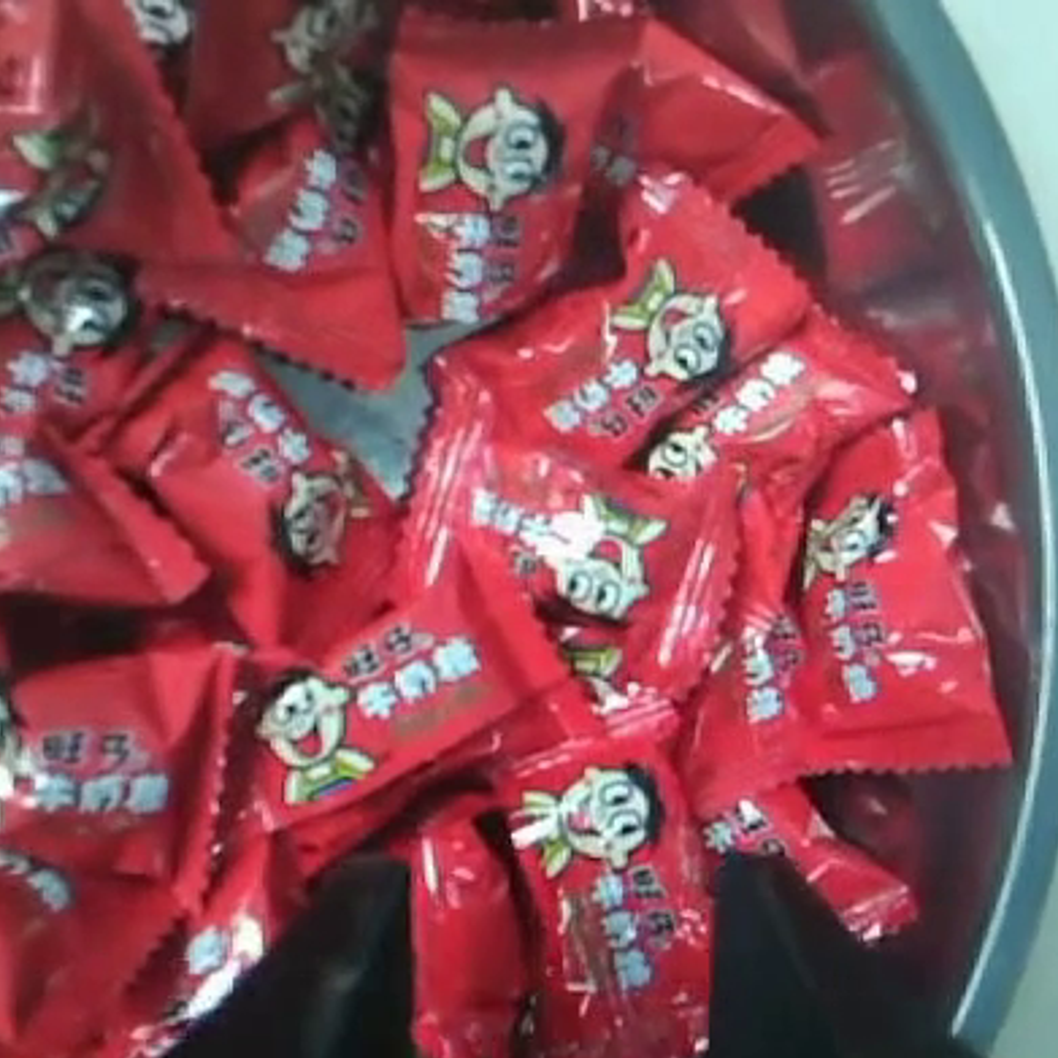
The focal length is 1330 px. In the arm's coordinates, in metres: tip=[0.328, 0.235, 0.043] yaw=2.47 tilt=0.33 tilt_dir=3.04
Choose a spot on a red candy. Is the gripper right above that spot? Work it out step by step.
Red candy: pixel (499, 101)
Where the gripper would land: (472, 801)
Offset right in the image ≈ 0.002 m
Offset up in the image ≈ 0.079 m
Image right, in the arm's axes = (cos(yaw), sin(yaw)) = (cos(2.47), sin(2.47)) = (-0.783, 0.622)
Image up, in the arm's axes = (-sin(yaw), cos(yaw)) = (-0.622, -0.783)
Move = offset right * image right + offset up * image up = 0.002 * (-0.783, 0.622) + 0.079 * (-0.622, -0.783) = (-0.051, -0.061) m
Target = tip + move = (0.328, 0.235) + (-0.051, -0.061) = (0.277, 0.174) m
Distance to move = sqrt((-0.051)^2 + (-0.061)^2) = 0.080 m
Lined up (within 0.02 m)? 0.080 >= 0.02, so no
